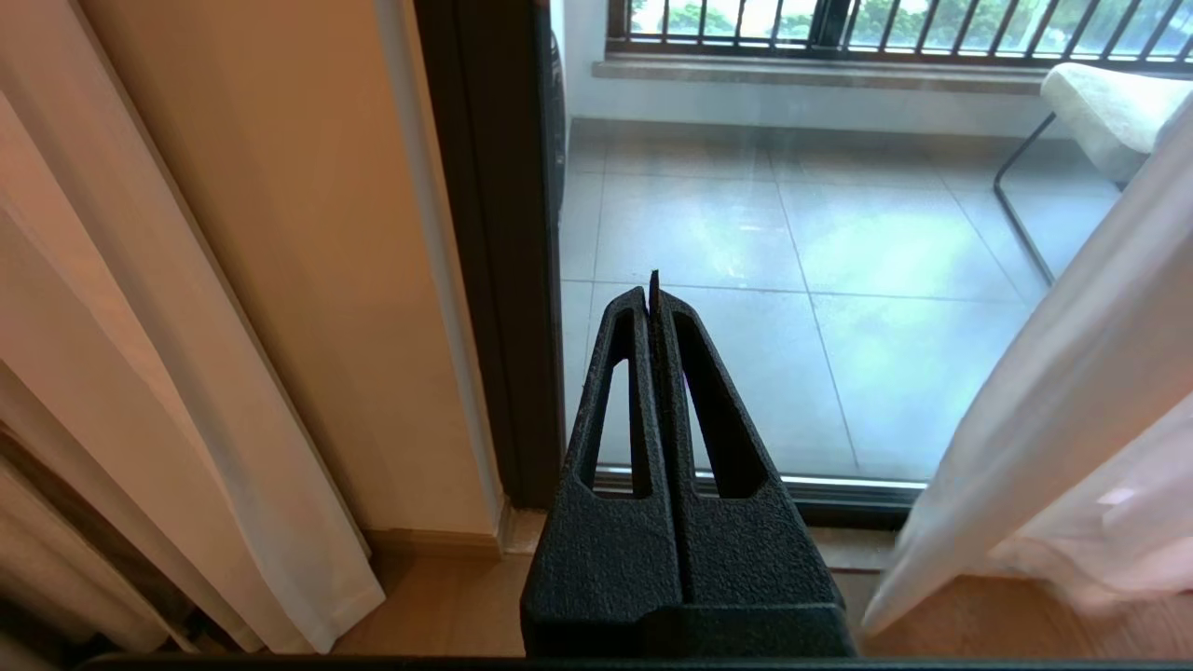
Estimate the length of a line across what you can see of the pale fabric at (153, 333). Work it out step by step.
Physical size ≈ 19.3 cm
Opposite edges: (36, 397), (227, 294)
Size in pixels = √((227 - 36)² + (397 - 294)²) = 217 px
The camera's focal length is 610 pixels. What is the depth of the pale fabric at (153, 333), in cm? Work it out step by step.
Distance from the camera = focal length · physical size / size in pixels = 610 · 19.3 / 217 = 54.3 cm
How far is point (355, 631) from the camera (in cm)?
107.8
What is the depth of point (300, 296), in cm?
68.7
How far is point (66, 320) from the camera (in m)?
0.521
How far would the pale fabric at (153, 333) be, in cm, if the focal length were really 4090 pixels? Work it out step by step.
Distance from the camera = focal length · physical size / size in pixels = 4090 · 19.3 / 217 = 363.8 cm
